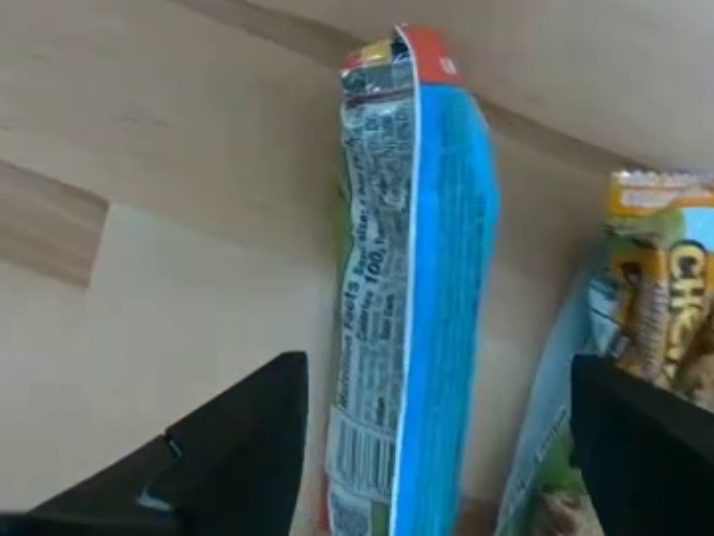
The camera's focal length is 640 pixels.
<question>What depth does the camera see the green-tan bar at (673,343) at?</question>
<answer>12.4 centimeters or so.</answer>
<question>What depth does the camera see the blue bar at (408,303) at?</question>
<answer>11.7 centimeters or so.</answer>
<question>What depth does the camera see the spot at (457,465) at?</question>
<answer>14.2 centimeters or so.</answer>
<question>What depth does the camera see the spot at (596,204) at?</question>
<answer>14.3 centimeters or so.</answer>
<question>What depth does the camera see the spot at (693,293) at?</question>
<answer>12.3 centimeters or so.</answer>
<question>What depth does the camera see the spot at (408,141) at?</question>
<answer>10.9 centimeters or so.</answer>
